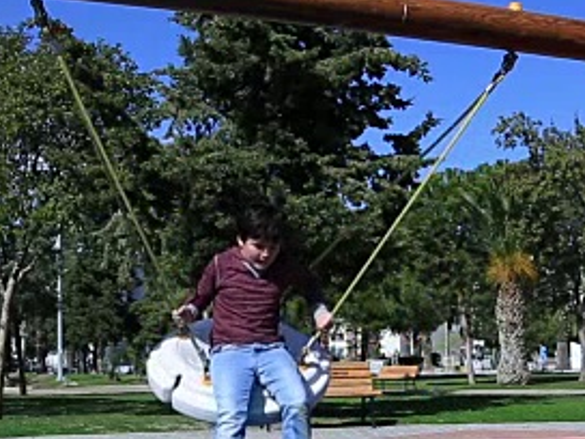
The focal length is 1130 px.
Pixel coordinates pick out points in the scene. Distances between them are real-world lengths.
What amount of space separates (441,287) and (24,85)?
35.2 meters

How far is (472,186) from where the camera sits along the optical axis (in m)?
43.5

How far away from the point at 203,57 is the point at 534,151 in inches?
745

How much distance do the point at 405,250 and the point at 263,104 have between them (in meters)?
4.17

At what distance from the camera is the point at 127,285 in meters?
46.8

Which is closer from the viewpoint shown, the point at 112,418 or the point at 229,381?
the point at 229,381

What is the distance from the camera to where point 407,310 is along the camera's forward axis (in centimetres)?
6266

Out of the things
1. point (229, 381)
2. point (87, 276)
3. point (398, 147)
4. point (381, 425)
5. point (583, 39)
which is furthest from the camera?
point (87, 276)

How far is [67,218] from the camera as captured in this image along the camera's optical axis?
841 inches

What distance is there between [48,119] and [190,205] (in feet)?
11.5

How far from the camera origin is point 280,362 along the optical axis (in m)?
6.71

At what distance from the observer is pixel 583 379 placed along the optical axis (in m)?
47.3

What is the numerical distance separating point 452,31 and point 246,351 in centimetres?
260

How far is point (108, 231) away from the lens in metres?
25.2

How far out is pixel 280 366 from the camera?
22.0 ft

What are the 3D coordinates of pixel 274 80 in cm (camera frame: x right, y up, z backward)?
(-34, 258, -2095)

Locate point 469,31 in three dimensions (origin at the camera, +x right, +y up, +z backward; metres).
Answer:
(1.19, 1.26, -7.61)

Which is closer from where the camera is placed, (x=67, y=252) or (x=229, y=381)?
(x=229, y=381)

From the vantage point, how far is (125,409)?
24.8 meters

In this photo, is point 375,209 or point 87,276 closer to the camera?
point 375,209

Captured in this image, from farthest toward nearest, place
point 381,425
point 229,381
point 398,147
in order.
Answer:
1. point 398,147
2. point 381,425
3. point 229,381

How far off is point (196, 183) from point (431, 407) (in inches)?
300

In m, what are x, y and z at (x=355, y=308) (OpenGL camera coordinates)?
(3.15, -4.44, -56.00)
